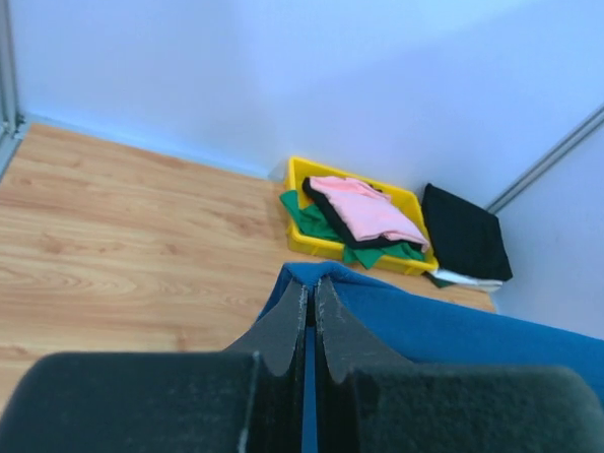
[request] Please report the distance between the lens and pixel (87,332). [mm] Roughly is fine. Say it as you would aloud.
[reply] five hundred eighty-eight millimetres
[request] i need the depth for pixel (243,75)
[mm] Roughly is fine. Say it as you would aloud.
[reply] seven hundred sixty-seven millimetres
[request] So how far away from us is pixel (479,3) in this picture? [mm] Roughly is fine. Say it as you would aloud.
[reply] six hundred ninety-eight millimetres
